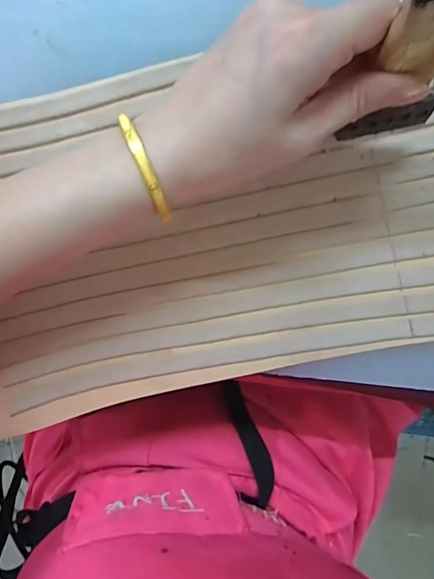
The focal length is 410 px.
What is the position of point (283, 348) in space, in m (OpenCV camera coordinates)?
(0.037, 0.032, 0.258)

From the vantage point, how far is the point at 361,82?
6.15 inches

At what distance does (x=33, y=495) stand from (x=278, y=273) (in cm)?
31.5

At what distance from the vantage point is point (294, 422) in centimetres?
39.4

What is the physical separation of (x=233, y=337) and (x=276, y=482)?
0.166 m

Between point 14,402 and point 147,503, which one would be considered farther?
point 147,503

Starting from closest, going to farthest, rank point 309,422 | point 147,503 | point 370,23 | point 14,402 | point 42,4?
1. point 370,23
2. point 42,4
3. point 14,402
4. point 147,503
5. point 309,422

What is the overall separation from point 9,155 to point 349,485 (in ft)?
1.372

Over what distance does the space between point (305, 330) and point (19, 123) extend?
20.5 cm

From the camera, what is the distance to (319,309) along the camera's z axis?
0.251 meters

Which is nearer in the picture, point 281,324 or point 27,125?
point 27,125

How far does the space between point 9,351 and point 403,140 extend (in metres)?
0.252

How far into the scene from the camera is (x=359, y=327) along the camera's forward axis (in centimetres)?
25.4

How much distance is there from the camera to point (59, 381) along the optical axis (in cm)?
24.9

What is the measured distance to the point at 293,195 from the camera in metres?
0.234

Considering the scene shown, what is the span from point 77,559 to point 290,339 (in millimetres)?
161

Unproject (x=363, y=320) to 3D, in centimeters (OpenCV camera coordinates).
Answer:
(8.2, 1.4, 25.2)

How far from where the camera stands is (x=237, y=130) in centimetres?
14.9

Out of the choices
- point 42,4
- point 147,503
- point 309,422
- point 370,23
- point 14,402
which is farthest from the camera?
point 309,422

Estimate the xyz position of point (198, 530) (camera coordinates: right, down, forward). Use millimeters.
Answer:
(-13, 128, 249)

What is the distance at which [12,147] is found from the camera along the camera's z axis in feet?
0.689

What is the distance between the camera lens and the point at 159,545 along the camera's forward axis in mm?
224

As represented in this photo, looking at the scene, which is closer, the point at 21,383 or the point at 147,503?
the point at 21,383
